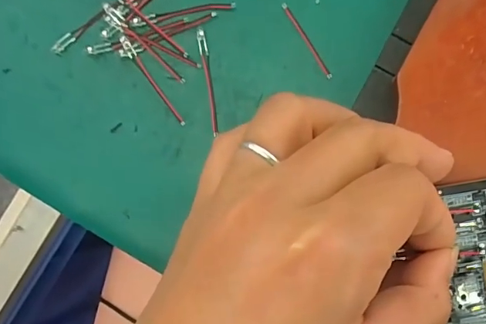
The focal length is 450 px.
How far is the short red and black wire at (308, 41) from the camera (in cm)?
20.6
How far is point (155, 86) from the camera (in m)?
0.206
